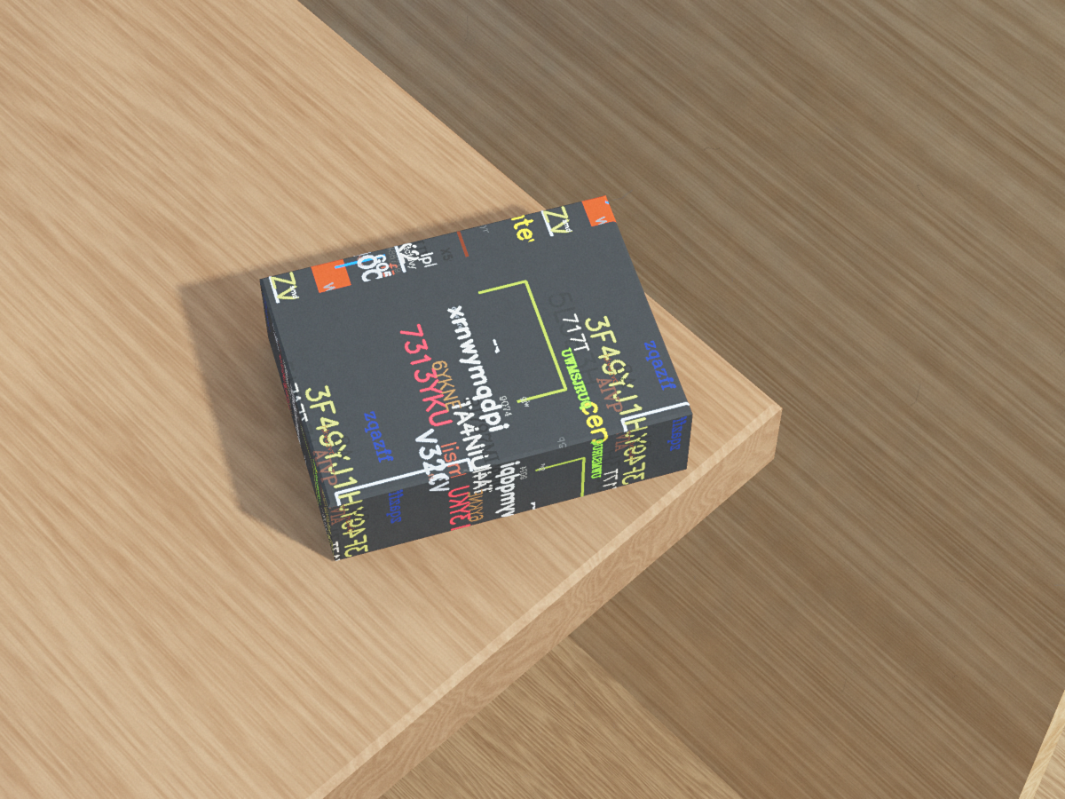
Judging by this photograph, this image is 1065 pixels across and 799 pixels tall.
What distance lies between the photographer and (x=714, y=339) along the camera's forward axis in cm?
124.7

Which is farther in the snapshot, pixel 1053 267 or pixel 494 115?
pixel 494 115

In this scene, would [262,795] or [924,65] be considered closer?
[262,795]

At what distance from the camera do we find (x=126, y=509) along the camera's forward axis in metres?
0.647

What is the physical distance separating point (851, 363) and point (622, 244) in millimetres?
516

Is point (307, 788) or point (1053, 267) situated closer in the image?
point (307, 788)

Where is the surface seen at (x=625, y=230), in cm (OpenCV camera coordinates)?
(4.6, -8.4, 124.9)

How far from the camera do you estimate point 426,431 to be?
0.627 meters

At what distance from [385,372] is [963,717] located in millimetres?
728

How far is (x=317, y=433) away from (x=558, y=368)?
6.4 cm

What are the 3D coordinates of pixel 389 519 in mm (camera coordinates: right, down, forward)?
(-36, 30, 629)

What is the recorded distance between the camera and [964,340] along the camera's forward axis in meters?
1.073

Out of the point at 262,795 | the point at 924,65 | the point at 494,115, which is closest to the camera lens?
the point at 262,795

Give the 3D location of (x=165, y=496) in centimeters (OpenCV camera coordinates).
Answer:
(-9.5, 2.5, 64.9)

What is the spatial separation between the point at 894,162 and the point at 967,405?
5.16 inches

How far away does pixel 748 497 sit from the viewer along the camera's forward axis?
1329 millimetres

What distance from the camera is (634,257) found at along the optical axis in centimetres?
126.0

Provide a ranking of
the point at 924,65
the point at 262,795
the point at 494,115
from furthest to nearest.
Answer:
1. the point at 494,115
2. the point at 924,65
3. the point at 262,795

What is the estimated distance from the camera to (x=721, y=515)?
1.368 metres

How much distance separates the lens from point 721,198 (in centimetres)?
115.7

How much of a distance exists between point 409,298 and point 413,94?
2.314ft

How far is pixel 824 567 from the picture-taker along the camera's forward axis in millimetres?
1310

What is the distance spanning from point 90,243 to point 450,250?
0.352ft
